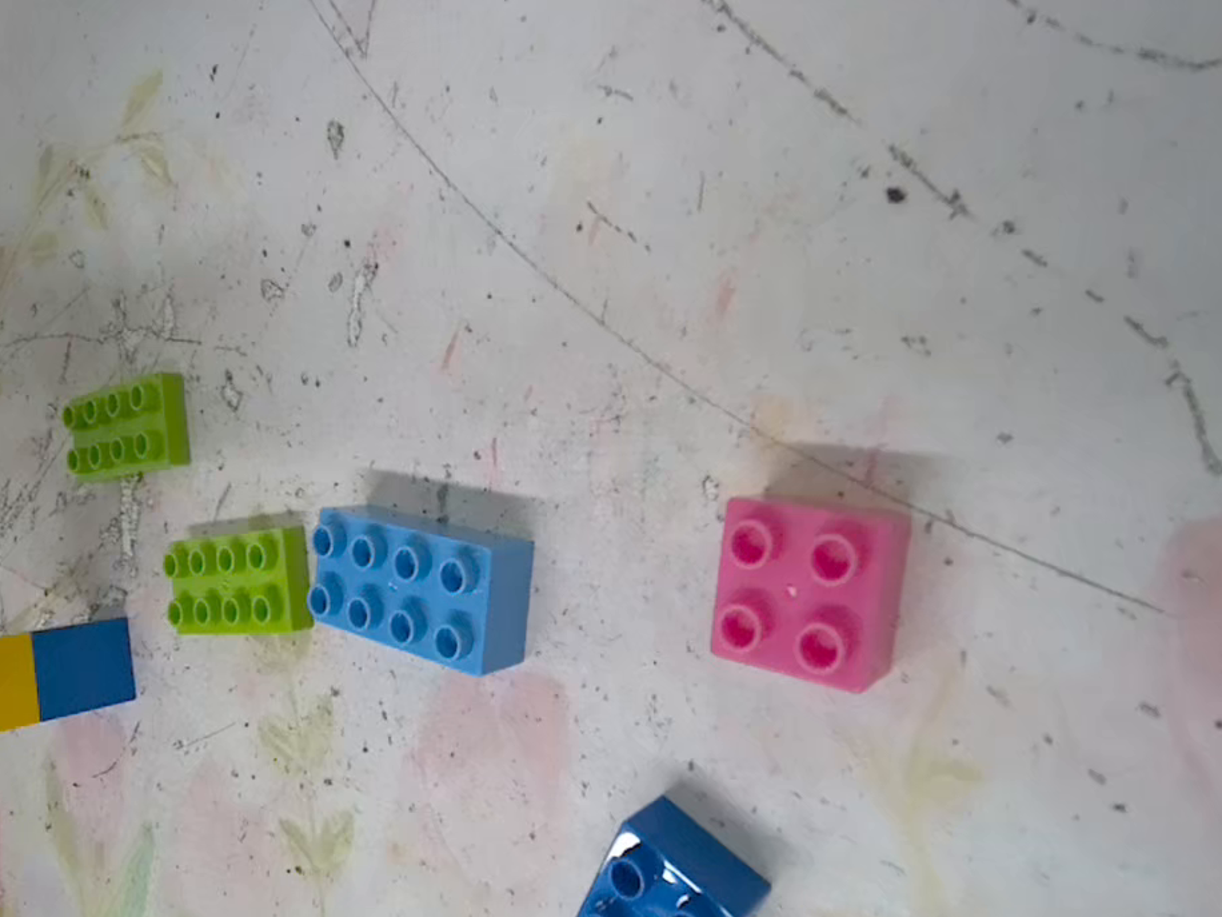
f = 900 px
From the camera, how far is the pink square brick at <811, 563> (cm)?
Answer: 17.1
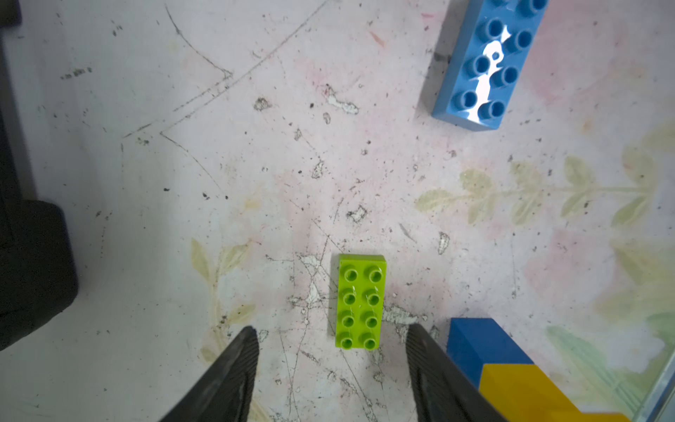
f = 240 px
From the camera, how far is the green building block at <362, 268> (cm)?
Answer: 15.8
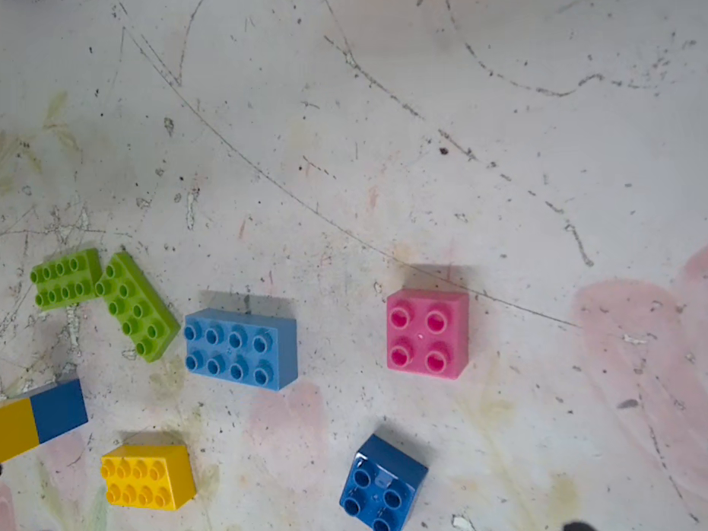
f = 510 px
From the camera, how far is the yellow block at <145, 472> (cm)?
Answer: 32.9
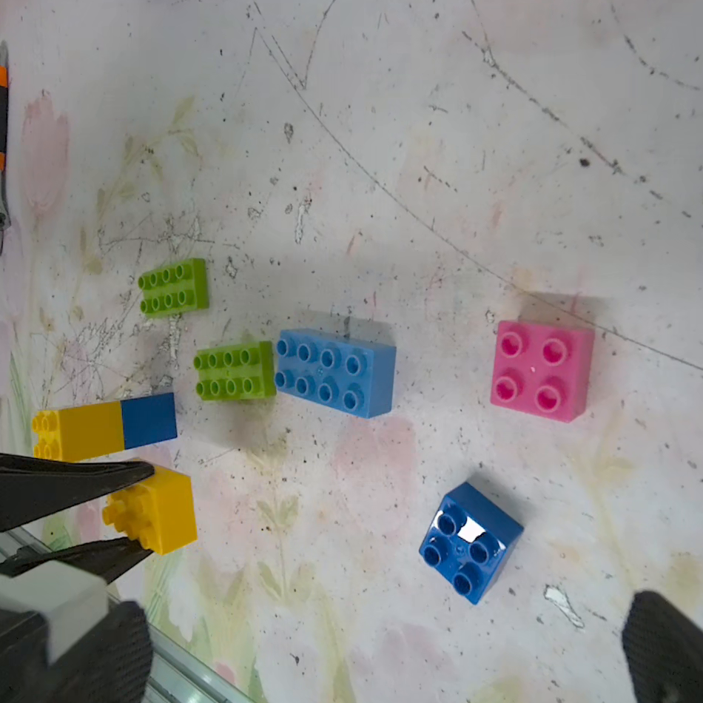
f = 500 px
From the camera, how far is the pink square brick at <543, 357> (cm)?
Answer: 18.1
